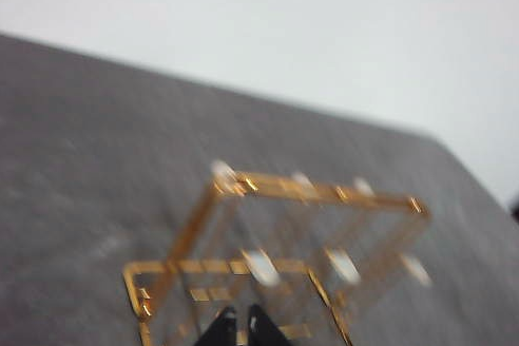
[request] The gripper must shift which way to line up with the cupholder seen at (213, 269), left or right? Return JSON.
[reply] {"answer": "left"}
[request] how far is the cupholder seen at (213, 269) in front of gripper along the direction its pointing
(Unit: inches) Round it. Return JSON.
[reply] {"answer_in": 14}
